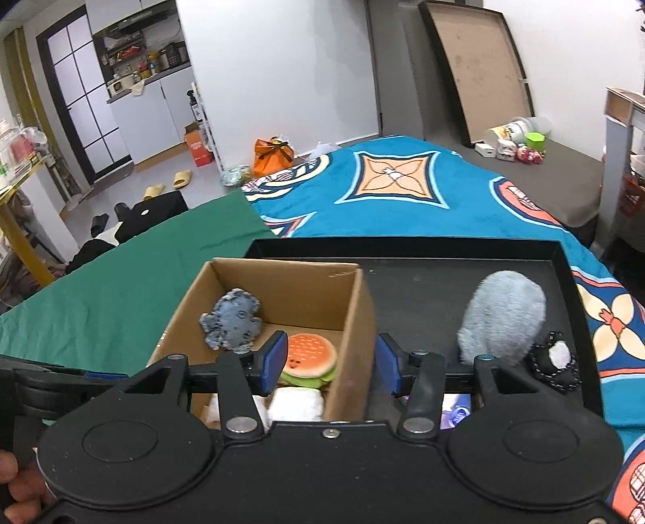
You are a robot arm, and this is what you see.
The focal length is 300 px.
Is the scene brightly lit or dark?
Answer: Brightly lit
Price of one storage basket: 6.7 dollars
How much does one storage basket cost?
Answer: One storage basket costs 6.7 dollars.
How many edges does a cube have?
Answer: Twelve edges
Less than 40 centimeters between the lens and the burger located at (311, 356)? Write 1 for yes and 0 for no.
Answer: 1
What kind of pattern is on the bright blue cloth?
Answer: Flowers and geometric shapes
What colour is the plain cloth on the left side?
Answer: The plain cloth on the left is green.
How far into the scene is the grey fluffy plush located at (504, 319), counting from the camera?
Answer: Around 20.5 centimeters
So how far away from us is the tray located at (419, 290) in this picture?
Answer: Around 32.0 centimeters
